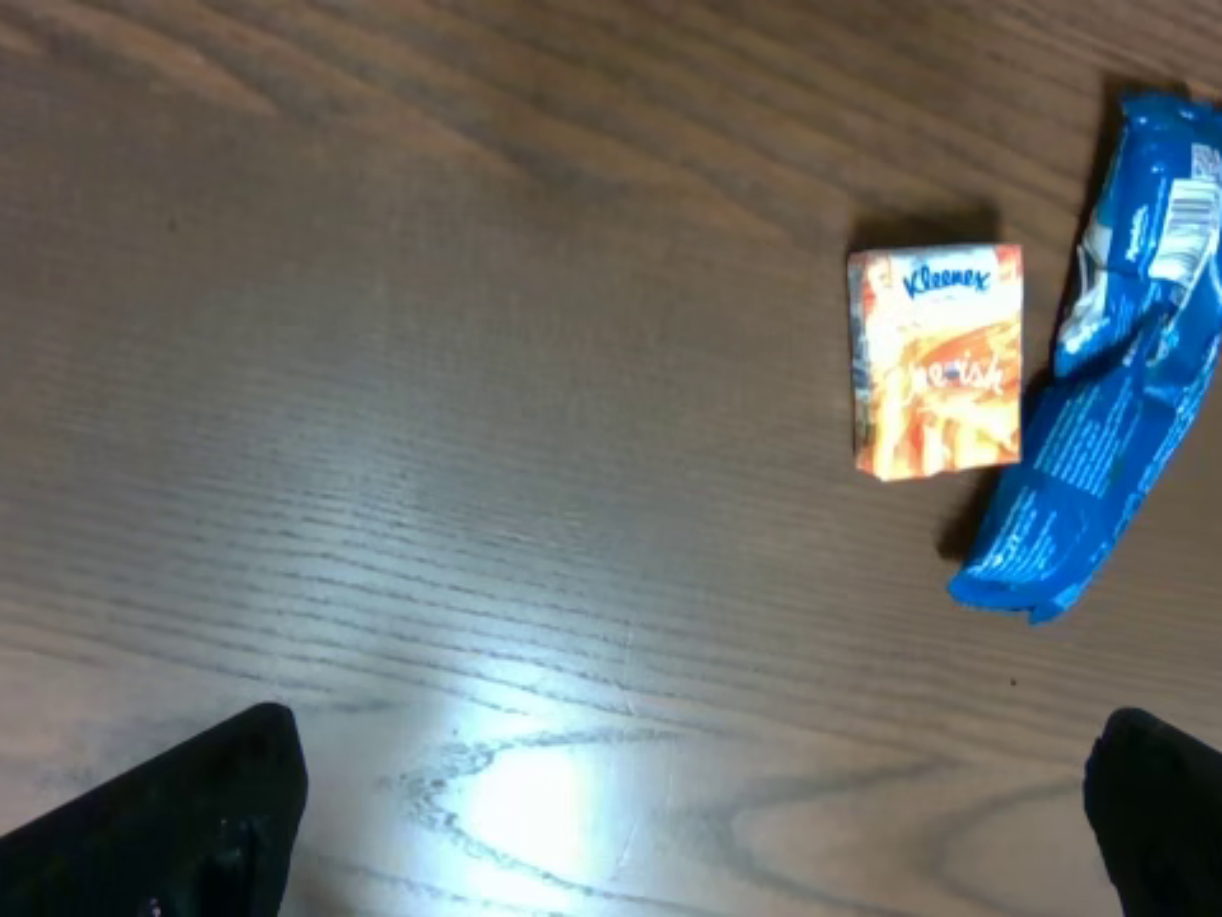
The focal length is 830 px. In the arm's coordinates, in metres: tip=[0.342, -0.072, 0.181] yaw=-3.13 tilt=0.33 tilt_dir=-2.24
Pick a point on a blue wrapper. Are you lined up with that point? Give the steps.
Blue wrapper: at (1162, 243)
Spot straight below the gripper: (564, 450)
Offset right in the image ≈ 0.196 m
Offset up in the image ≈ 0.072 m
Image right, in the arm's axes = (cos(yaw), sin(yaw)) = (cos(-3.13), sin(-3.13)) = (-1.000, -0.012)
Image up, in the arm's axes = (-sin(yaw), cos(yaw)) = (0.012, -1.000)
Move = offset right × image right + offset up × image up = 0.196 × (-1.000, -0.012) + 0.072 × (0.012, -1.000) = (-0.195, -0.074) m
New position = tip + move = (0.342, -0.072) + (-0.195, -0.074) = (0.147, -0.146) m
Length of the move = √((-0.195)² + (-0.074)²) = 0.209 m
Lined up (within 0.02 m)? 0.209 ≥ 0.02, so no
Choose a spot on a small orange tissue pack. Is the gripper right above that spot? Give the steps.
Small orange tissue pack: at (935, 296)
Spot straight below the gripper: (564, 450)
Offset right in the image ≈ 0.115 m
Offset up in the image ≈ 0.053 m
Image right, in the arm's axes = (cos(yaw), sin(yaw)) = (cos(-3.13), sin(-3.13)) = (-1.000, -0.012)
Image up, in the arm's axes = (-sin(yaw), cos(yaw)) = (0.012, -1.000)
Move = offset right × image right + offset up × image up = 0.115 × (-1.000, -0.012) + 0.053 × (0.012, -1.000) = (-0.114, -0.054) m
New position = tip + move = (0.342, -0.072) + (-0.114, -0.054) = (0.228, -0.126) m
Length of the move = √((-0.114)² + (-0.054)²) = 0.126 m
Lined up (within 0.02 m)? 0.126 ≥ 0.02, so no
